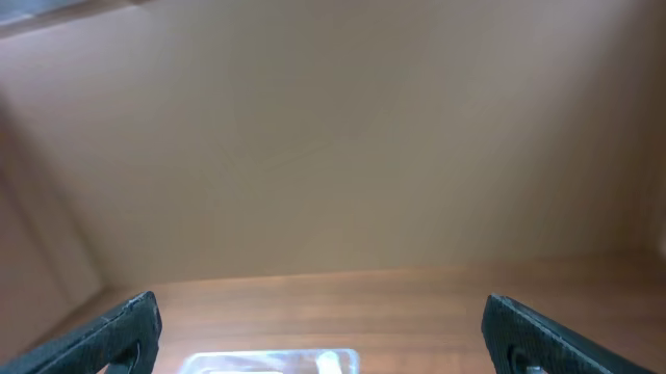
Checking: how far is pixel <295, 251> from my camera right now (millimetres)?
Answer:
929 mm.
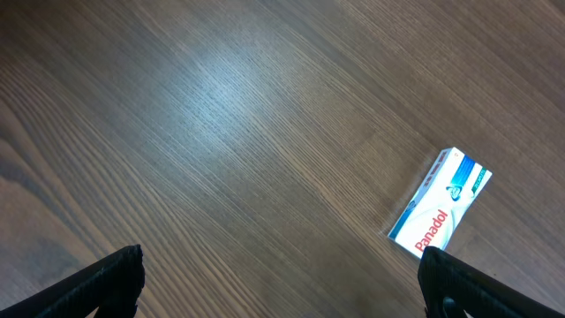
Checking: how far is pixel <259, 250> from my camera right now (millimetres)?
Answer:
308 mm.
